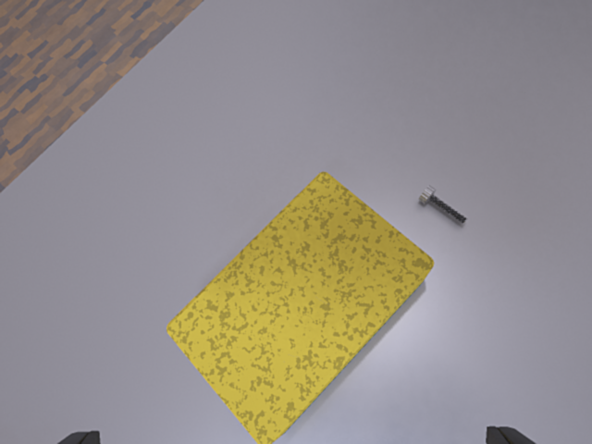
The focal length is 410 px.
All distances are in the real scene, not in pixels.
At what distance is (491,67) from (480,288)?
0.433 feet

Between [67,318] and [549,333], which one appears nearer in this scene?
[549,333]

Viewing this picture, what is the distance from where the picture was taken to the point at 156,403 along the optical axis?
0.210 meters

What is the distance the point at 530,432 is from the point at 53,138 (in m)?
1.521

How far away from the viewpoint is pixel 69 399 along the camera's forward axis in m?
0.219

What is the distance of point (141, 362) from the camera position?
219mm

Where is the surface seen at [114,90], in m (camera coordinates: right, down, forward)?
(-0.126, -0.091, 0.284)

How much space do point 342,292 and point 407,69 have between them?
0.151 meters

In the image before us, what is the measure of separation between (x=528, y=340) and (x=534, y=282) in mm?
28

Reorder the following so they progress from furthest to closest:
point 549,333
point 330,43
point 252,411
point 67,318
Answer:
point 330,43, point 67,318, point 549,333, point 252,411

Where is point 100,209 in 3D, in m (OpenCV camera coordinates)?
(-0.121, -0.008, 0.254)

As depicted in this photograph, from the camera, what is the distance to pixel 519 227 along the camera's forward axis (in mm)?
210

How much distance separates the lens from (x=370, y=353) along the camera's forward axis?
0.661 ft

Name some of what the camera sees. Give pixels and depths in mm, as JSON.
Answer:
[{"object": "sponge", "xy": [298, 305], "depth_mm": 180}, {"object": "bolt", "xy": [437, 202], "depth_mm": 214}]

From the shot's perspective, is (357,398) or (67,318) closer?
(357,398)

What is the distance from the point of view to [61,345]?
9.02 inches

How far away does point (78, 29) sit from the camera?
4.913ft

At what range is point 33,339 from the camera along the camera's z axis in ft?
0.765
